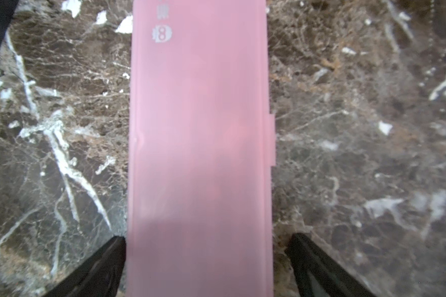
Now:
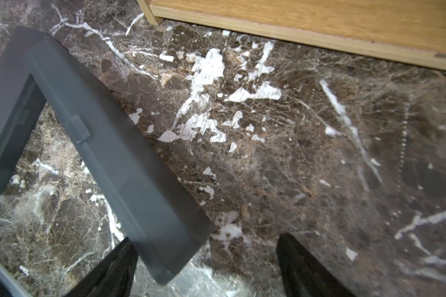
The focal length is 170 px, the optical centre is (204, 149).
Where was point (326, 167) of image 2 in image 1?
[348, 32]
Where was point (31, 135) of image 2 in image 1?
out of view
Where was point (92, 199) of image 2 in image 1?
[22, 134]
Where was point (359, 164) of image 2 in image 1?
[387, 21]
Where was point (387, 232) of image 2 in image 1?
[422, 94]
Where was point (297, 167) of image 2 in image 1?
[314, 37]
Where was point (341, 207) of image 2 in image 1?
[370, 76]
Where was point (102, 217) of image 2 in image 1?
[44, 156]
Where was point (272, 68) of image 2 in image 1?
out of view
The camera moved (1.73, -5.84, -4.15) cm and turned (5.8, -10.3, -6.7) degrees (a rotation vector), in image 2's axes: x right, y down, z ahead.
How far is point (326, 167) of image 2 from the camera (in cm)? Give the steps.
In image 1: (348, 32)
Lens distortion: small, but non-square pixels can throw off triangulation
Depth ≈ 13.3 cm
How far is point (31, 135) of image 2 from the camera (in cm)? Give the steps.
In image 1: out of view, so can't triangulate
Depth ≈ 21.7 cm
